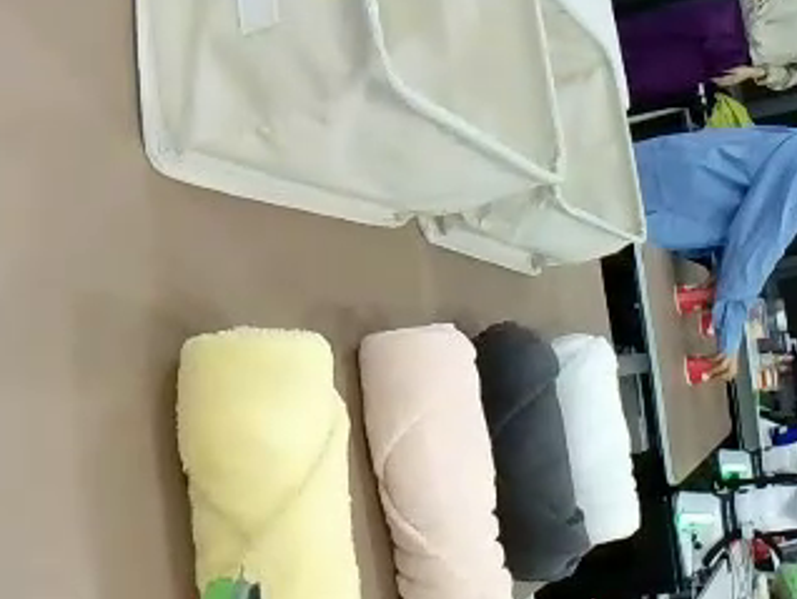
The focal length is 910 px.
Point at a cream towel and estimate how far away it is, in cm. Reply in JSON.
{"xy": [419, 379], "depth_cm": 56.0}
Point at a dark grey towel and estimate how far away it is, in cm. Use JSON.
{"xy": [542, 522], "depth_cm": 71.1}
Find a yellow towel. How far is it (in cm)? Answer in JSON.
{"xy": [264, 427], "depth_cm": 38.7}
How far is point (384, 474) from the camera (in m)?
0.567
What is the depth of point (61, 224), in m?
0.362
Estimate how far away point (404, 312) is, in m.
0.667
